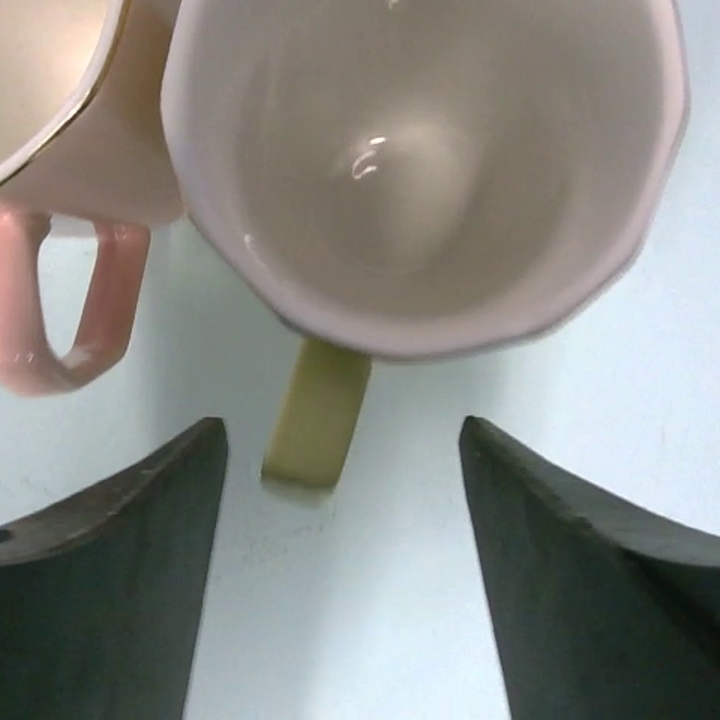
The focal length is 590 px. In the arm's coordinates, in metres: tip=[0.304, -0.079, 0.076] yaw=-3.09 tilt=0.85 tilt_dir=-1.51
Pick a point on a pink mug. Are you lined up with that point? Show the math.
Pink mug: pixel (5, 165)
Going straight down, the gripper lands at: (348, 402)
Error right in the image: about -0.054 m
Error up in the image: about 0.053 m
Image right, in the arm's axes = (cos(yaw), sin(yaw)) = (cos(-3.09), sin(-3.09)) = (-0.999, -0.052)
Image up, in the arm's axes = (-sin(yaw), cos(yaw)) = (0.052, -0.999)
Move = error right * image right + error up * image up = -0.054 * (-0.999, -0.052) + 0.053 * (0.052, -0.999) = (0.057, -0.050) m
New position = tip + move = (0.304, -0.079) + (0.057, -0.050) = (0.361, -0.129) m
Distance to move = sqrt(0.057^2 + (-0.050)^2) = 0.076 m
Lined up (within 0.02 m)? 0.076 >= 0.02, so no
